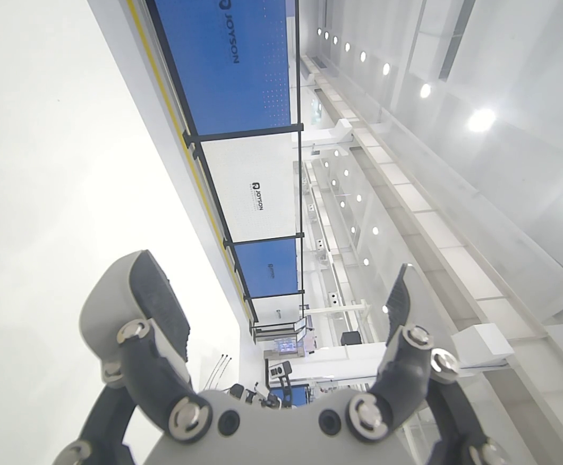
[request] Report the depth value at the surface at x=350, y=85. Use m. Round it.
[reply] Its depth is about 5.62 meters.
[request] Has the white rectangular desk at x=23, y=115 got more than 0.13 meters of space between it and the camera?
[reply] Yes.
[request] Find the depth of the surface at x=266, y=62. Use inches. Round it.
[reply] Estimated at 78 inches.
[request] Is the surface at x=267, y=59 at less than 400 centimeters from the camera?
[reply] Yes.
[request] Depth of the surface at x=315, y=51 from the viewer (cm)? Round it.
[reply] The camera is 635 centimeters from the surface at x=315, y=51.
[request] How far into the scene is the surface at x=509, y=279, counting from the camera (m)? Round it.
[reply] Around 2.86 meters.
